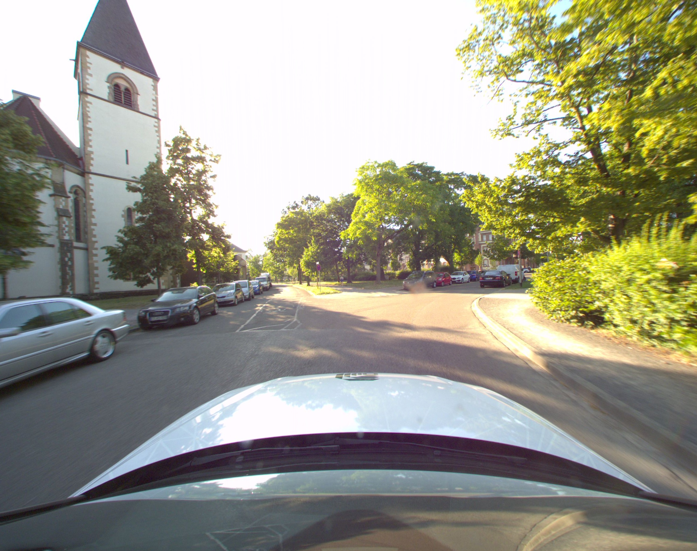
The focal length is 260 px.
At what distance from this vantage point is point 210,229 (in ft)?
78.7

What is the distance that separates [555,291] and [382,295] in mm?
13683

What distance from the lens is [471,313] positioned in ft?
30.1

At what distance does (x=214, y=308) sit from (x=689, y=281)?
14.1 metres

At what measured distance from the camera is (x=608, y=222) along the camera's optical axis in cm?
808

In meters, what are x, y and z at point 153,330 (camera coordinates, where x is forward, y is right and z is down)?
(8.96, -6.87, 1.91)

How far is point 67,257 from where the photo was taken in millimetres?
22381

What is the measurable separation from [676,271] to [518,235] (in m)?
5.42

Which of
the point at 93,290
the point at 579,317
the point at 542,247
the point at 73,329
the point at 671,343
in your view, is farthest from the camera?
the point at 93,290

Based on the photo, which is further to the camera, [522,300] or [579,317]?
[522,300]

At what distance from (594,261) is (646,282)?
1.39 m

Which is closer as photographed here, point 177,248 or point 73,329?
point 73,329

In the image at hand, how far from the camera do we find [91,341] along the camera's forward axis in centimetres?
524

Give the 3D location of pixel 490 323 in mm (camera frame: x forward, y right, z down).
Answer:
(7303, 3849, 1378)

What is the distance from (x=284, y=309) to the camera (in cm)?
1251

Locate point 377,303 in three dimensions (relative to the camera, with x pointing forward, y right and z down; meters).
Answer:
(13.26, 1.22, 1.47)

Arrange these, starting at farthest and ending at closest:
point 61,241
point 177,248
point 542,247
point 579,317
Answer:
point 61,241 → point 177,248 → point 542,247 → point 579,317

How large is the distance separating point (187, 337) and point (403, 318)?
640 cm

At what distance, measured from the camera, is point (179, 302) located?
9354mm

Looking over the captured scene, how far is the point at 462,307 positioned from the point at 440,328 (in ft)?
13.5

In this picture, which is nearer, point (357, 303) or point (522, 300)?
point (522, 300)

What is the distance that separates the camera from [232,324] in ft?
29.9

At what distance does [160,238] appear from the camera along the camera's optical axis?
55.8 ft
